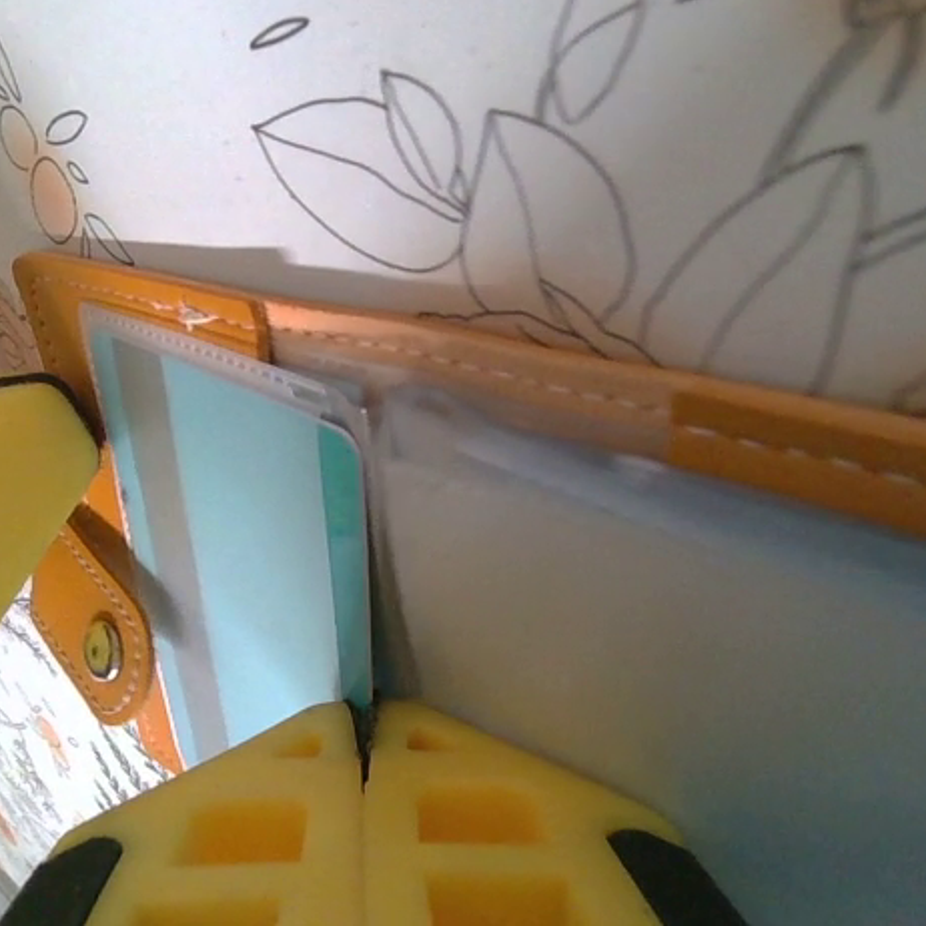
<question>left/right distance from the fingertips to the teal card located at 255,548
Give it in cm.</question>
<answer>I'd say 1.3 cm to the left.</answer>
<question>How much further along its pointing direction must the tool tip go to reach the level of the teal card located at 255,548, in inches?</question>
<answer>0.5 in ahead.</answer>
